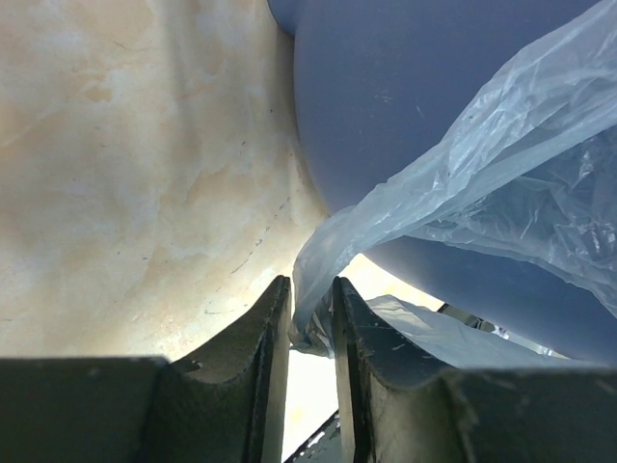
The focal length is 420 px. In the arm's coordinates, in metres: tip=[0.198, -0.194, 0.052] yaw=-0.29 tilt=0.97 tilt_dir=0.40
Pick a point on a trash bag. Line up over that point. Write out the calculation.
Trash bag: pixel (552, 209)
Going straight down, the gripper lands at: (238, 257)
Gap right in the image: about 0.025 m
Gap up in the image: about 0.035 m
Image right, in the arm's axes = (cos(yaw), sin(yaw)) = (cos(-0.29), sin(-0.29)) = (0.958, -0.286)
Image up, in the arm's axes = (-sin(yaw), cos(yaw)) = (0.286, 0.958)
Move = gap right * image right + gap up * image up = 0.025 * (0.958, -0.286) + 0.035 * (0.286, 0.958) = (0.034, 0.026) m
New position = tip + move = (0.198, -0.194) + (0.034, 0.026) = (0.232, -0.168) m
Length of the move = sqrt(0.034^2 + 0.026^2) = 0.043 m
Already lined up (within 0.02 m)? 0.043 >= 0.02, so no
